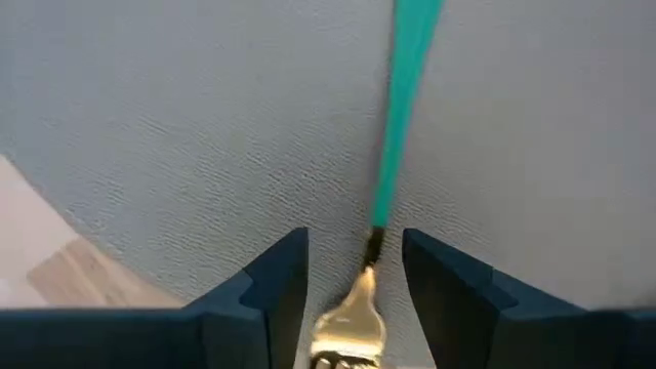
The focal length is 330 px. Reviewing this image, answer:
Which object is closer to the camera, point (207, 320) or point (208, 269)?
point (207, 320)

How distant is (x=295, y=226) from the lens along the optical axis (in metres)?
0.119

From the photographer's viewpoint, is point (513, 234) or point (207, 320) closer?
point (207, 320)

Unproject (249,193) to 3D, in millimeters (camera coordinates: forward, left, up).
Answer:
(118, 29, -2)

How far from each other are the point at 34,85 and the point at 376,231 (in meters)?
0.131

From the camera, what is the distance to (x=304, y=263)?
0.091 meters

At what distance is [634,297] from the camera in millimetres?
124

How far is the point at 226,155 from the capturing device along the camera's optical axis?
0.118m

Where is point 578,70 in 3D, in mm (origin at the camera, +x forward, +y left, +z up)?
(122, -92, 44)

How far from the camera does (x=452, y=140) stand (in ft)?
0.396

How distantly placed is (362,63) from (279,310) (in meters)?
0.090

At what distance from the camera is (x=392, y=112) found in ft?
0.392

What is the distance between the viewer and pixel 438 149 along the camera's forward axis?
120 millimetres

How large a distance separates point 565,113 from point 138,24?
0.157m

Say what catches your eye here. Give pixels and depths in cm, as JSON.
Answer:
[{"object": "teal-handled fork", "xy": [395, 154], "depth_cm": 12.0}]

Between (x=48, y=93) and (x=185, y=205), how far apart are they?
6.1 cm

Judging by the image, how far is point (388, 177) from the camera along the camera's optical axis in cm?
12.0
